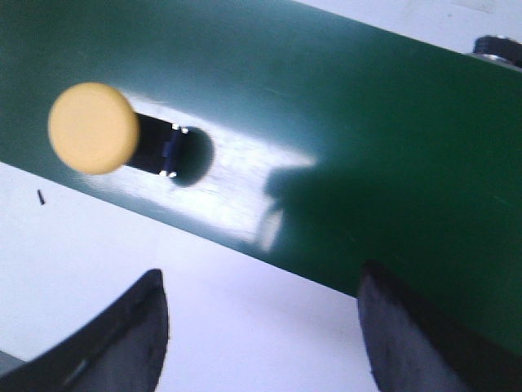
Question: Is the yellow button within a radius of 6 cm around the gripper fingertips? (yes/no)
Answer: No

